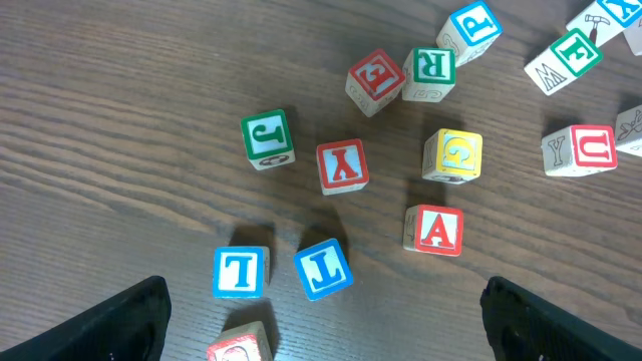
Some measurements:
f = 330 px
i need the depth for pixel (276,189)
Tell me briefly.
It's about 9.4 inches away.

Hey, which is nearer the camera, pixel (46,29) or pixel (348,172)? Tell me briefly.
Looks like pixel (348,172).

distance camera pixel (300,112)
Tell me briefly.
Around 9.9 inches.

From this vantage point, how far off is pixel (230,114)? Tell me briefly.
9.8 inches.

Quick one: depth of pixel (447,32)? Tell me briefly.
It's 9.6 inches away.

